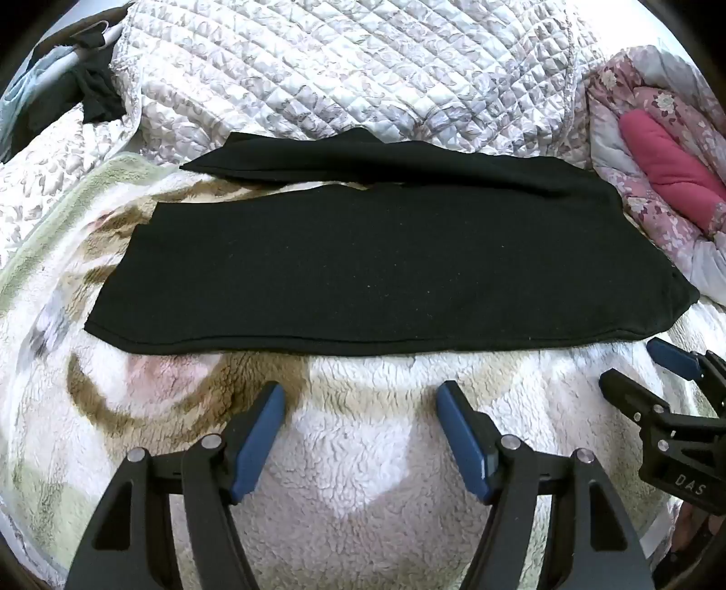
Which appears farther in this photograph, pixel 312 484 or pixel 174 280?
pixel 174 280

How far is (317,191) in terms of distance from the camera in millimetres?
228

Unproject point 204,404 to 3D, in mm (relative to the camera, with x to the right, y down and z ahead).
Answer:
(-70, 42, 108)

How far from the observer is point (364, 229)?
0.606 feet

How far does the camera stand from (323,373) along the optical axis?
0.119 meters

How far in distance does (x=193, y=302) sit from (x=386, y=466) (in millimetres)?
133

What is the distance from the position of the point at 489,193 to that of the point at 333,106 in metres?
0.256

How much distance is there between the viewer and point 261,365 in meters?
0.120

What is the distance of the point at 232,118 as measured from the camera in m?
0.305

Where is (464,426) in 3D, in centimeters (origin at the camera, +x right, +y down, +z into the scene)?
(3.4, 3.7, 8.0)

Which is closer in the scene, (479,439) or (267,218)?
(479,439)

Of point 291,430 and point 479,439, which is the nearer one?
point 479,439

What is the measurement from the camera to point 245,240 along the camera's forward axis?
0.174 meters

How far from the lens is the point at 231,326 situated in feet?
0.430

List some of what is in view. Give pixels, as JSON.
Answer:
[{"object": "quilted bedspread", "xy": [340, 68]}, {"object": "pink pillow", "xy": [667, 159]}]

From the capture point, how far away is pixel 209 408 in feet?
0.349

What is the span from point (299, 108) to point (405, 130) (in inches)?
6.24

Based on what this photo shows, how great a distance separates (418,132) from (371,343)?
0.371 m
